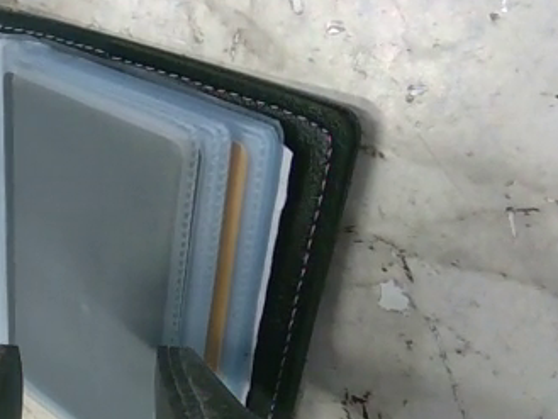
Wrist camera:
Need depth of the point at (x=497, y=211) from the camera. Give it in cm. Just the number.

12.6

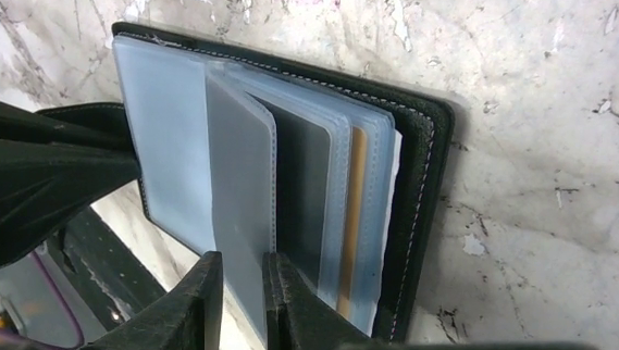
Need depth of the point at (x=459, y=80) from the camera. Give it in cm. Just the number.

11.7

